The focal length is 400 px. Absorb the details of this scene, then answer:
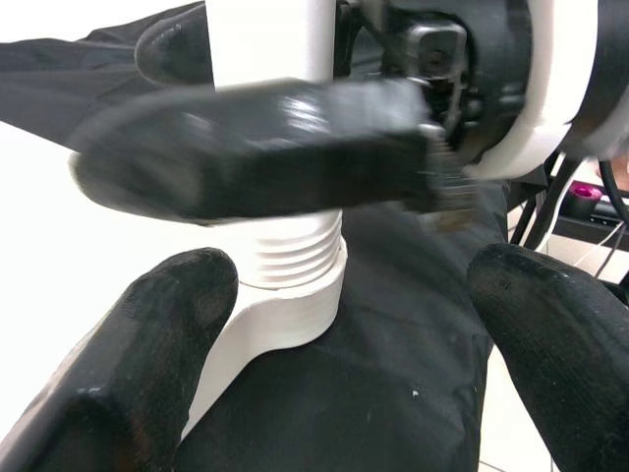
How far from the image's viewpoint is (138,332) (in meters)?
0.06

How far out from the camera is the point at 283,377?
0.631 feet

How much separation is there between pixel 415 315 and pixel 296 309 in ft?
0.27

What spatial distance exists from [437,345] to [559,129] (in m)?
0.14

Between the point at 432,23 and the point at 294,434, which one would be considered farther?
the point at 294,434

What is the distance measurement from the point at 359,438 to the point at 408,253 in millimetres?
125

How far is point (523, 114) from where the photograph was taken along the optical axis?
87mm

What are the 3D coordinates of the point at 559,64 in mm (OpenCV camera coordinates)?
(48, -34, 79)

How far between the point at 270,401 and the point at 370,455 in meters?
0.05

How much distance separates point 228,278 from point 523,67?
0.08m

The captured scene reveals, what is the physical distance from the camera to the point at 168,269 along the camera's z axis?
79 millimetres

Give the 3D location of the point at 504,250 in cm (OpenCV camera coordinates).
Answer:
(4.2, 0.3, 9.0)

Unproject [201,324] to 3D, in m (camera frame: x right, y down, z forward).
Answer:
(-0.022, 0.017, 0.078)

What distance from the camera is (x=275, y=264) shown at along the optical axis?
0.525ft

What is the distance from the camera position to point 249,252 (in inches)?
6.26

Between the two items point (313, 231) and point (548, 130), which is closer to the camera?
point (548, 130)

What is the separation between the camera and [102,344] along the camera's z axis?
0.06 meters

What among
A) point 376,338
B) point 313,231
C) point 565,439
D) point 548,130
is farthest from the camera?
point 376,338

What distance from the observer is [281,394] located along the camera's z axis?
0.18 metres

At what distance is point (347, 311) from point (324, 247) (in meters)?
0.07

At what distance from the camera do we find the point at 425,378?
0.638 feet

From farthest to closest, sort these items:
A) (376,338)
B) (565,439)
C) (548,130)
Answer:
(376,338), (548,130), (565,439)

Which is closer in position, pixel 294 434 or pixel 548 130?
pixel 548 130
